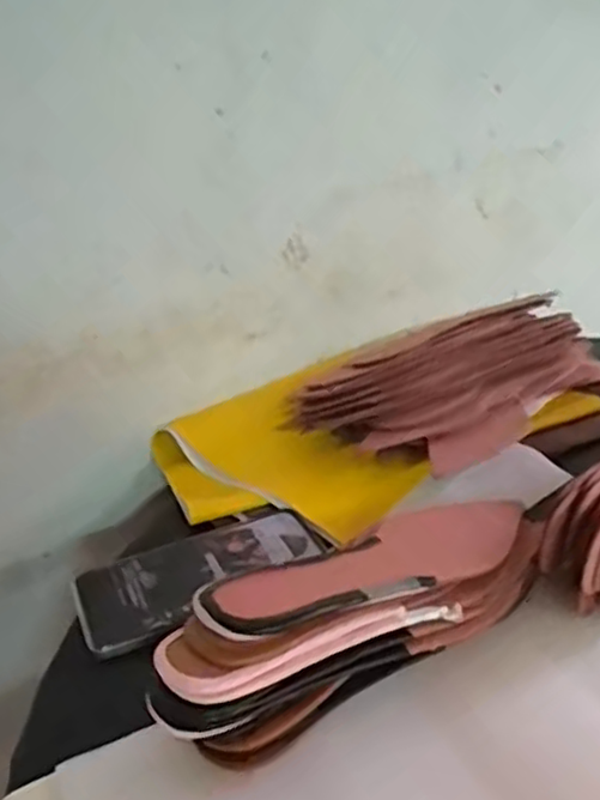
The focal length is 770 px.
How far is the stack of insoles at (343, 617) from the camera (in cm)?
44.0
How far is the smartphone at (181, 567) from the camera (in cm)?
51.4
